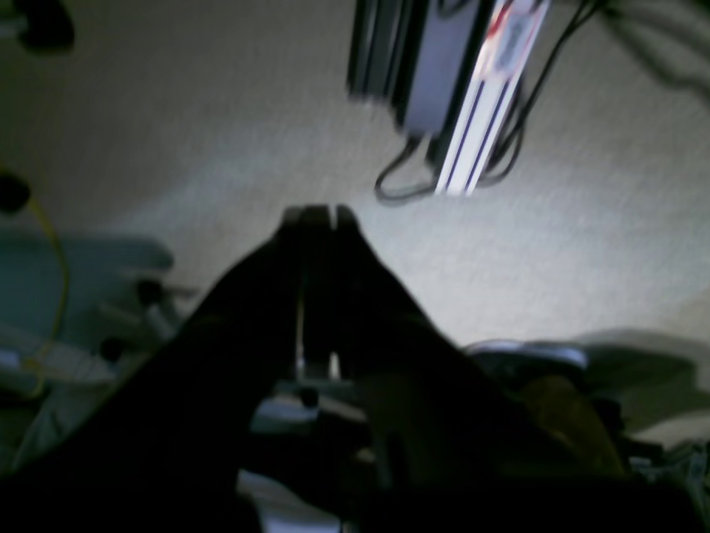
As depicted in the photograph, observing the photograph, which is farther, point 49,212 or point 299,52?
point 49,212

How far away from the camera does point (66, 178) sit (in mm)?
787

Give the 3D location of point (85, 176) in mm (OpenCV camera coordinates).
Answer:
(-558, -186, 782)

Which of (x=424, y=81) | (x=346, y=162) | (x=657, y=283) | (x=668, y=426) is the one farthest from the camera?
(x=668, y=426)

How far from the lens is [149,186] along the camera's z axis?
79.4cm

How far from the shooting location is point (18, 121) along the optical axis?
2.285 ft

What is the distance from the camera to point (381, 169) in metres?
0.750

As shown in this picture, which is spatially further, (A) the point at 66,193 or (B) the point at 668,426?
(B) the point at 668,426

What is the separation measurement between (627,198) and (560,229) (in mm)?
122

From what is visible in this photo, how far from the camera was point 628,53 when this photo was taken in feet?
2.017

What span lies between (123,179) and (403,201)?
0.572m

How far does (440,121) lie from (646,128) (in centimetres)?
35.6

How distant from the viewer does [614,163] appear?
739 millimetres

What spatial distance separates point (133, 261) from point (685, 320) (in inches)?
53.78

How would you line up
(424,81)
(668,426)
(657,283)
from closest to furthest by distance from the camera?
1. (424,81)
2. (657,283)
3. (668,426)

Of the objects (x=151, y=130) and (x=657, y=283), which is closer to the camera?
(x=151, y=130)

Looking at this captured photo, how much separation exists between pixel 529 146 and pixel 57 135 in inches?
34.16

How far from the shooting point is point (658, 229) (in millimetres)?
841

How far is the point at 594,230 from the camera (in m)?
0.850

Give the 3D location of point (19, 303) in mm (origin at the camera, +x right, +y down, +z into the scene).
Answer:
(-1027, 114, 1133)

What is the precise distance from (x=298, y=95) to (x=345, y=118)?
86mm

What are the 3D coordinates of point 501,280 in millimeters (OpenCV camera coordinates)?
(334, 32, 965)

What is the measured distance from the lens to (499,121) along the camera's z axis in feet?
1.983
